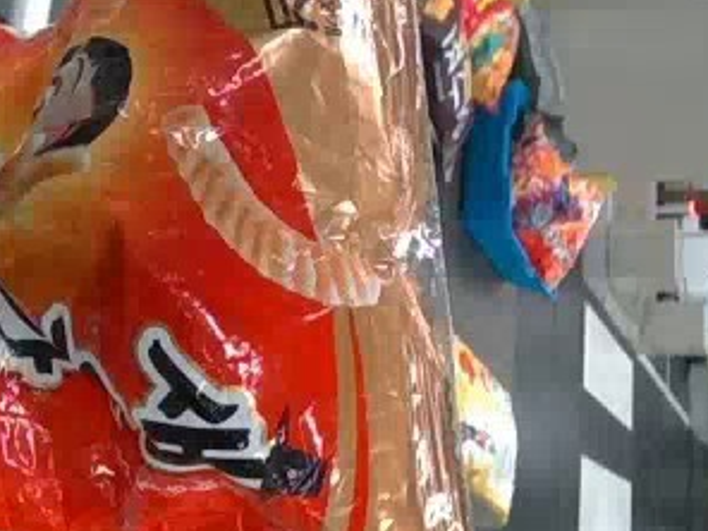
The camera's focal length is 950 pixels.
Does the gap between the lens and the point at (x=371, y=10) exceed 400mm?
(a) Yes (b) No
(b)
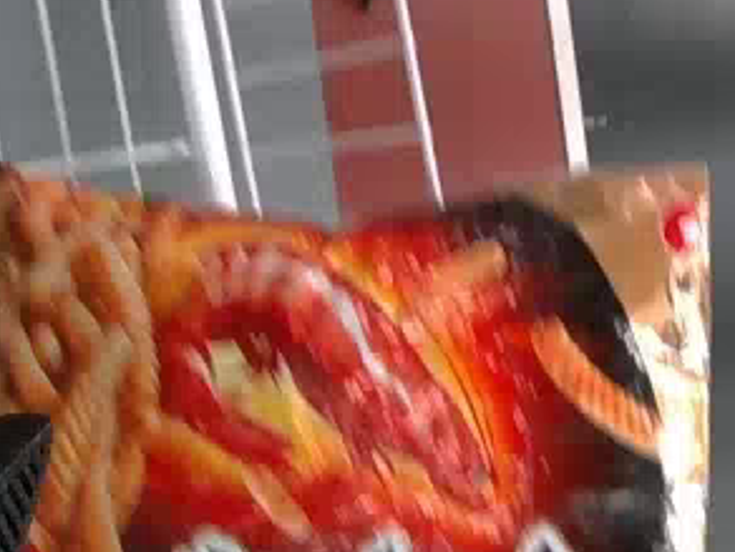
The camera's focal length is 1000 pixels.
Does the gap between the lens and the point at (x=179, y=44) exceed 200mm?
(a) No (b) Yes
(b)
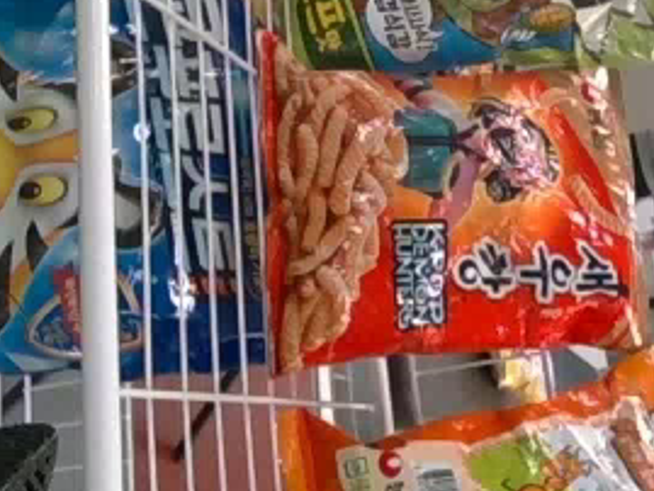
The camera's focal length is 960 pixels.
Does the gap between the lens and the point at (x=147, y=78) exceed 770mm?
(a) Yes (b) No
(b)
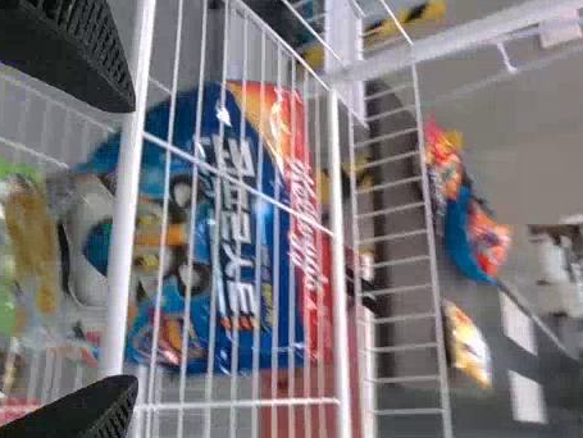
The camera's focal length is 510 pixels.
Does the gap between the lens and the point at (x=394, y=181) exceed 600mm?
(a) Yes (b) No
(a)
